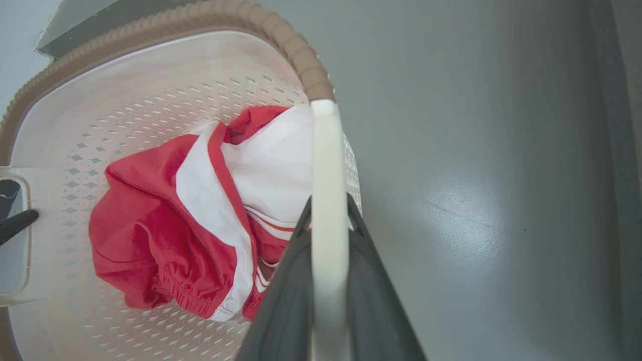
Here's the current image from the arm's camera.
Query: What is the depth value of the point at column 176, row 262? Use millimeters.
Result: about 191 mm
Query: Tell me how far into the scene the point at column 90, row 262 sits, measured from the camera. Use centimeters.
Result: about 22.9 cm
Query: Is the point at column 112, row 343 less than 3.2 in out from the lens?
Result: no
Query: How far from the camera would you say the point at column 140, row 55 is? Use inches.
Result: about 5.3 in
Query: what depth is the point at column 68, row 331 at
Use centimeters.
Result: about 19.9 cm
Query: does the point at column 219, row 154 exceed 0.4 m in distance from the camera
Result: no
